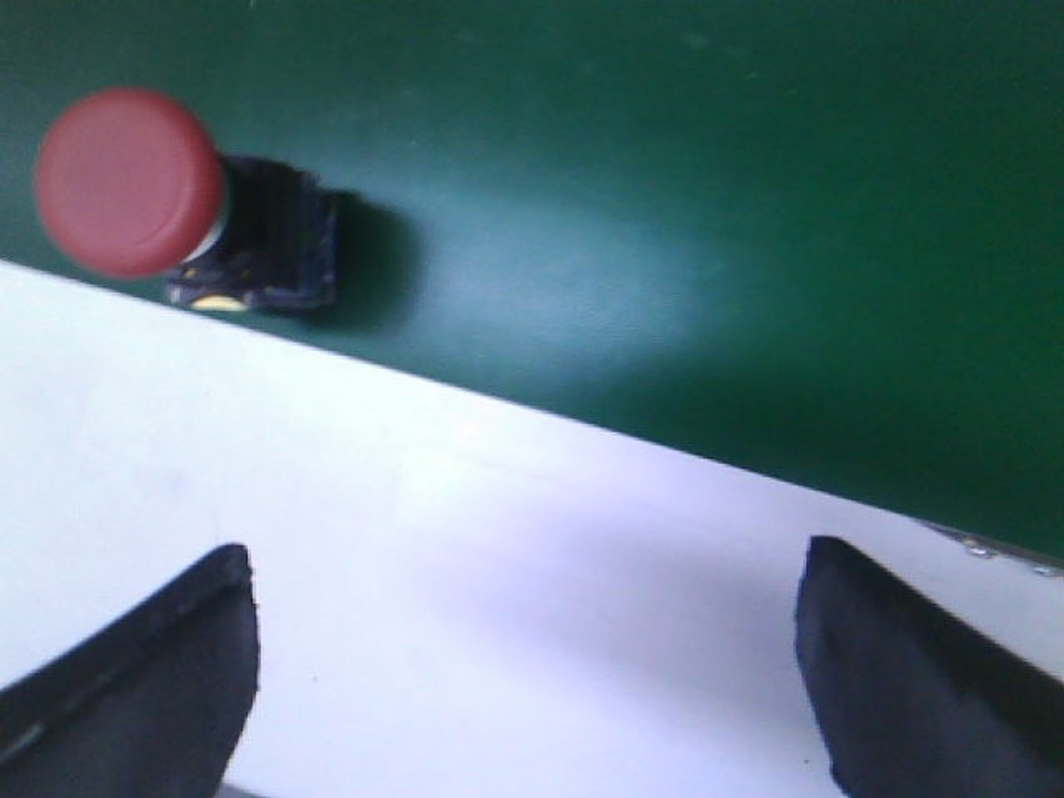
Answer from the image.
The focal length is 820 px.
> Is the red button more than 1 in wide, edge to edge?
yes
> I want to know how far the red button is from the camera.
around 7.0 in
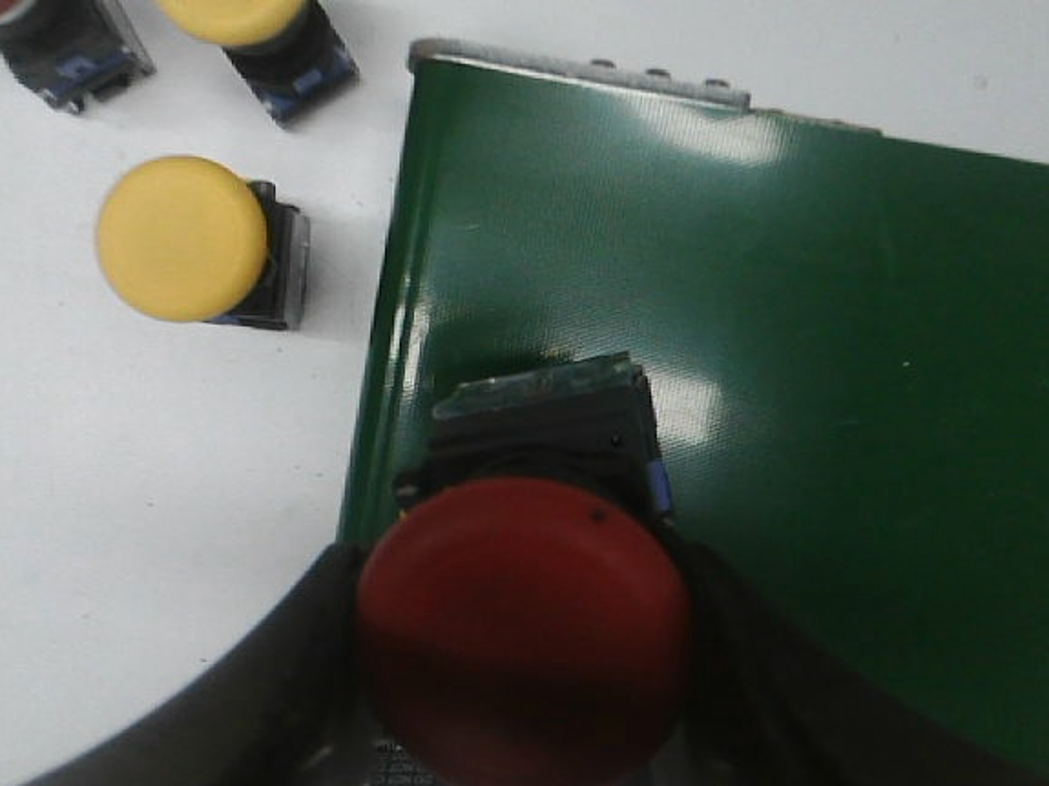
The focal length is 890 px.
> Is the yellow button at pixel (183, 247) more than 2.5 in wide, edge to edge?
no
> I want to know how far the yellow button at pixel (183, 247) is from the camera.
around 8.0 in
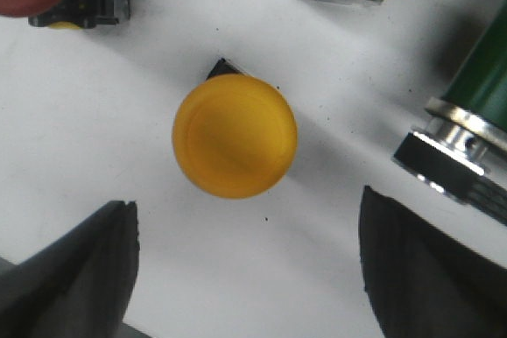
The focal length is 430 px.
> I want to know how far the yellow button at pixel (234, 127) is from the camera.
around 5.0 in
